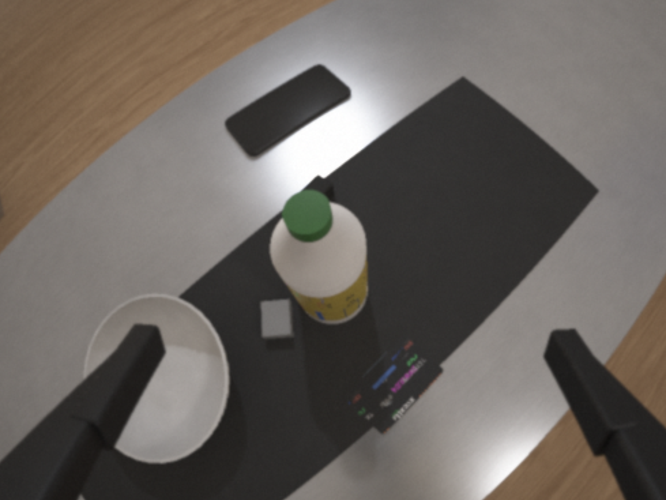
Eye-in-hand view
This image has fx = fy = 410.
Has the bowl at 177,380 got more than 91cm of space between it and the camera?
nope
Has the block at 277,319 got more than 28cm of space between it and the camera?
yep
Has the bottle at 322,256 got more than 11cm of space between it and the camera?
yep
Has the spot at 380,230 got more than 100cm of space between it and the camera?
nope
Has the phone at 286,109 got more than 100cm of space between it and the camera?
nope
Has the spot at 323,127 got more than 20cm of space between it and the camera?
yep
